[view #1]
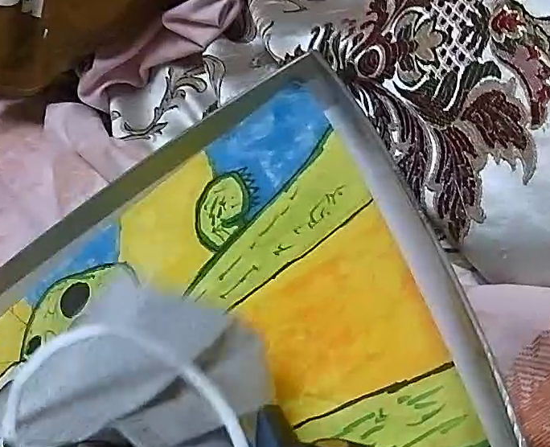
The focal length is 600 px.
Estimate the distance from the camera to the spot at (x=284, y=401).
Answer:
I'd estimate 9 inches.
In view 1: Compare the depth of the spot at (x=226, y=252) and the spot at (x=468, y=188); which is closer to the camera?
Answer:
That's the spot at (x=468, y=188).
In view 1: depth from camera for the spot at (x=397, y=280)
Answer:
The spot at (x=397, y=280) sits about 9 inches away.
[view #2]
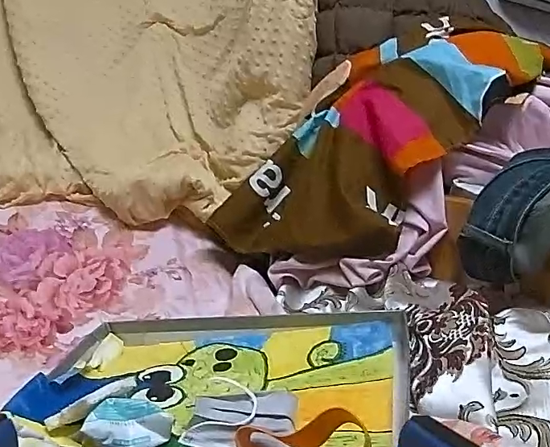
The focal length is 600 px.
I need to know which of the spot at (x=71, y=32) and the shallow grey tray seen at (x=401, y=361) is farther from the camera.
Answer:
That's the spot at (x=71, y=32).
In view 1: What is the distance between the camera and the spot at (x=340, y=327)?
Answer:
9 inches.
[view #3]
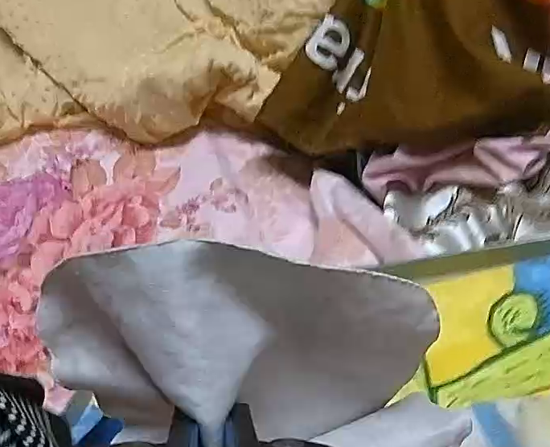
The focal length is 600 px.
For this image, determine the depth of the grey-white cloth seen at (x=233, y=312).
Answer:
About 5 inches.
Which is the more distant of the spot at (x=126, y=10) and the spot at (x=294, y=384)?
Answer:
The farther one is the spot at (x=126, y=10).
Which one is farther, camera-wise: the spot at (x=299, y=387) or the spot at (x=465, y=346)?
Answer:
I'd go with the spot at (x=465, y=346).
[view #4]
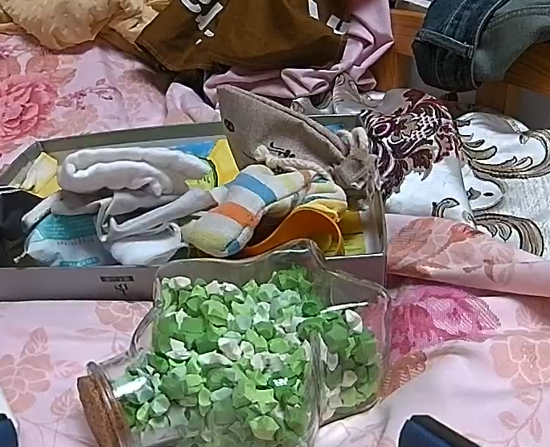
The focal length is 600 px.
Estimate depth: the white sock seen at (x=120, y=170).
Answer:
Estimated at 16 inches.
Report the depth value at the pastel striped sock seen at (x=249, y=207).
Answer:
Close to 15 inches.
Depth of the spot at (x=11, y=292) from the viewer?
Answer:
The spot at (x=11, y=292) sits about 16 inches away.
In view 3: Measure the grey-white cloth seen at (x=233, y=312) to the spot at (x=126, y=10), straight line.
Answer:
That's roughly 31 inches.
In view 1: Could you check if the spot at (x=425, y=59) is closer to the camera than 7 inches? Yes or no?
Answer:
No
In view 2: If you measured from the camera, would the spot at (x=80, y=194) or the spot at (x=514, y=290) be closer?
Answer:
The spot at (x=514, y=290), by the look of it.
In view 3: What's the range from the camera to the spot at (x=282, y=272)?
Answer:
About 5 inches.
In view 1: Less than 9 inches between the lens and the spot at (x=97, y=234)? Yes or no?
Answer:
No
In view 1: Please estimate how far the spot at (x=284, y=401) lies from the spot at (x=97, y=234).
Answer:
It comes to 7 inches.
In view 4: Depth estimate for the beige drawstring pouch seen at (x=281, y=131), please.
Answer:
It's 18 inches away.
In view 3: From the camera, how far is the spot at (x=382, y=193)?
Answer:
The depth is 22 inches.
